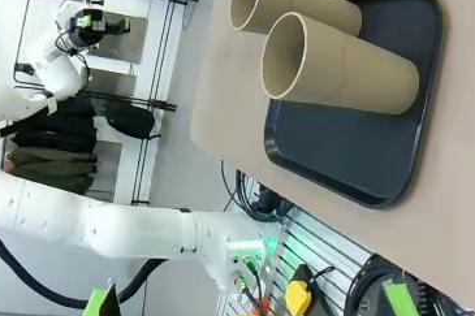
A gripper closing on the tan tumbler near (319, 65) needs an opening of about 7.3cm.
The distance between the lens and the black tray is 57.4cm.
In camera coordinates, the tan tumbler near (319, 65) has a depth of 41.7cm.
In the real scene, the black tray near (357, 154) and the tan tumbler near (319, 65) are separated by 19.1cm, point to point.
